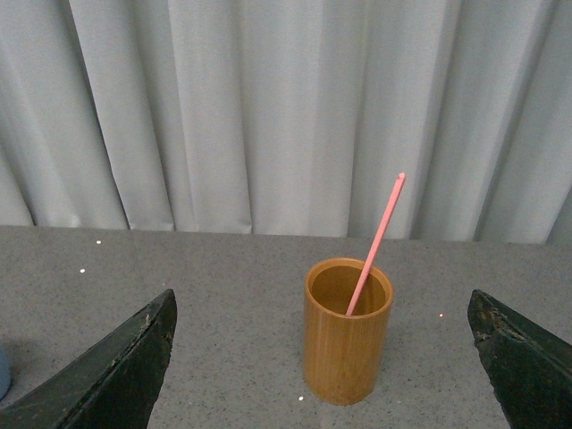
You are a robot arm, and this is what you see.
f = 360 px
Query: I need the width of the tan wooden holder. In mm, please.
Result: 74 mm.
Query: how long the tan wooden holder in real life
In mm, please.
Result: 148 mm.
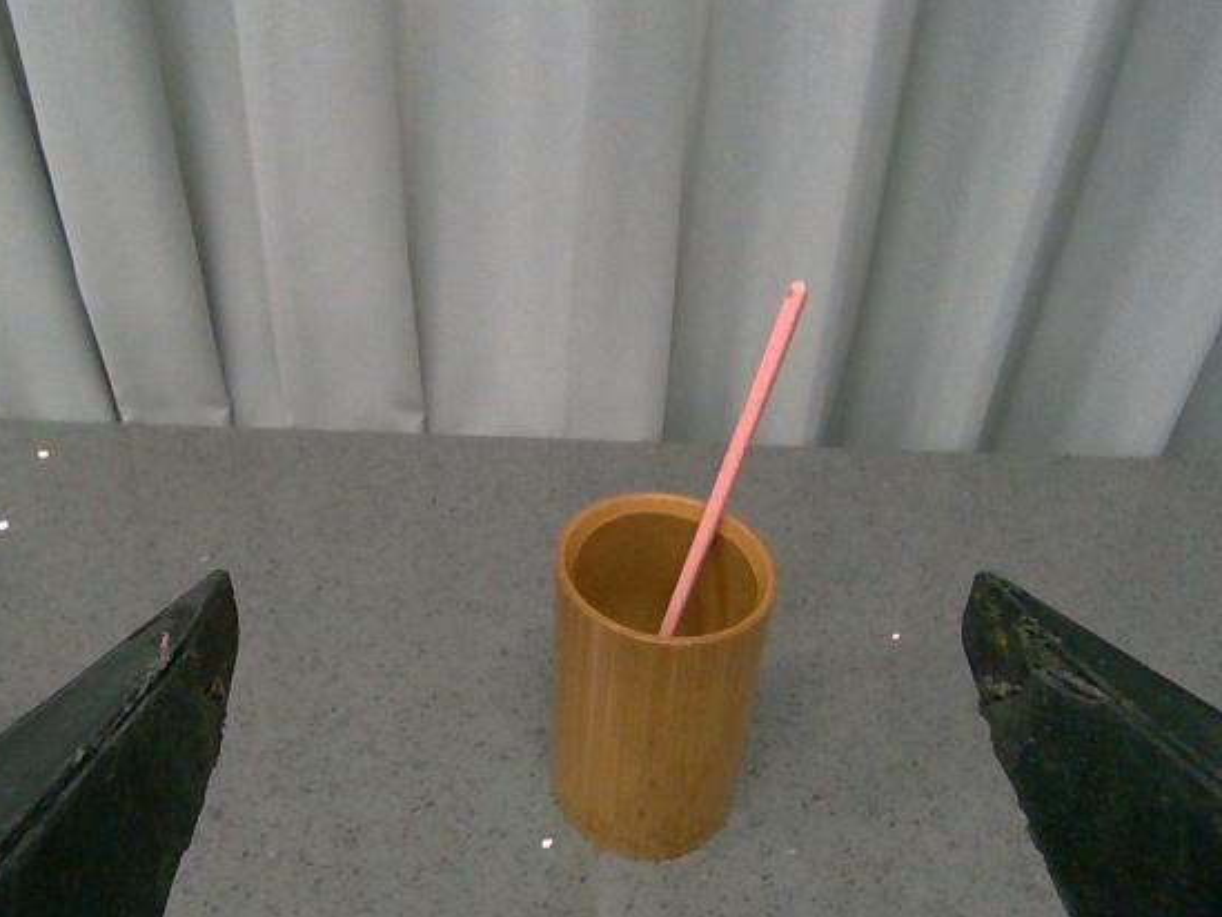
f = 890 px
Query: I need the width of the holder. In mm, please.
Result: 73 mm.
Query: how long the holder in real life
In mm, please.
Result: 148 mm.
